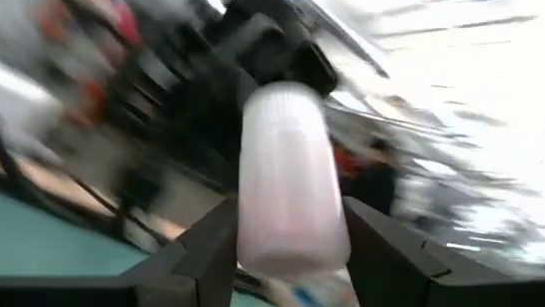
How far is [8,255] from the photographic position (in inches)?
14.59

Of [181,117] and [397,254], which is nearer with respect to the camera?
[397,254]

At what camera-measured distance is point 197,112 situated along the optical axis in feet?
0.536

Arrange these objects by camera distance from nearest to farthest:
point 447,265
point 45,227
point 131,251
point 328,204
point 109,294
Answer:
point 109,294 < point 447,265 < point 328,204 < point 45,227 < point 131,251

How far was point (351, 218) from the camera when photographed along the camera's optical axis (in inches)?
3.66

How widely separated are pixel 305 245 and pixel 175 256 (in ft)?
0.113

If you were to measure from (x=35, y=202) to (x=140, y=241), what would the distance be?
0.170 m

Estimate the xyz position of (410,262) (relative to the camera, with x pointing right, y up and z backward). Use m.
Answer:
(0.027, -0.021, -0.065)

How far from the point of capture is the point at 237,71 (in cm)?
15.6

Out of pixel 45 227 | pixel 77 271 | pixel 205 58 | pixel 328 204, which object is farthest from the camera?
pixel 45 227

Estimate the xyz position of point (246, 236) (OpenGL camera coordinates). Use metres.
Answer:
(-0.007, -0.023, -0.088)

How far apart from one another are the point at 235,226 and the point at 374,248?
1.43 inches

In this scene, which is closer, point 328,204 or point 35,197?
point 328,204

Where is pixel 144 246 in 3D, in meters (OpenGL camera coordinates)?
(-0.219, -0.158, -0.540)

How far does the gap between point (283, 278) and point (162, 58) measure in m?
0.123

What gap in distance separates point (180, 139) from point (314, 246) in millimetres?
107

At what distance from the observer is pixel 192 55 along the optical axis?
0.157 m

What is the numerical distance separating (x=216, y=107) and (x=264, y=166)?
0.072m

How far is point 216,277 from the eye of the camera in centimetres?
7.2

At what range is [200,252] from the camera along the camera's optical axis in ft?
0.220

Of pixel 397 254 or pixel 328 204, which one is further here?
pixel 328 204

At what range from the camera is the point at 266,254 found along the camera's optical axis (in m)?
0.086

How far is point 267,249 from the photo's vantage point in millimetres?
85
